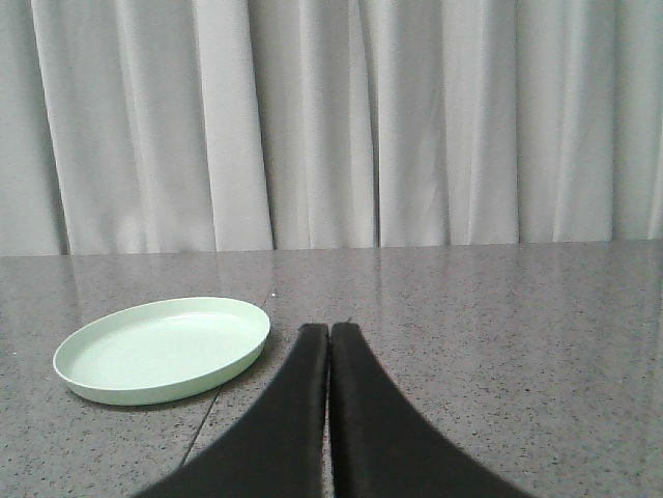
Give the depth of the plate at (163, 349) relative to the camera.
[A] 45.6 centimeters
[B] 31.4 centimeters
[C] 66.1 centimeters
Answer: [A] 45.6 centimeters
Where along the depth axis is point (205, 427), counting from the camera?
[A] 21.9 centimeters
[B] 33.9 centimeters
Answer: [B] 33.9 centimeters
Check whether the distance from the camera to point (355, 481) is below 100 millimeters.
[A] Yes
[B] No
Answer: [A] Yes
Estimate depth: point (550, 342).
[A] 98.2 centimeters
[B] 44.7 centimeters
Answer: [B] 44.7 centimeters
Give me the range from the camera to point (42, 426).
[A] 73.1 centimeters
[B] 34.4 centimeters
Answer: [B] 34.4 centimeters
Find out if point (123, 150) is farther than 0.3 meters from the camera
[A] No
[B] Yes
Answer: [B] Yes
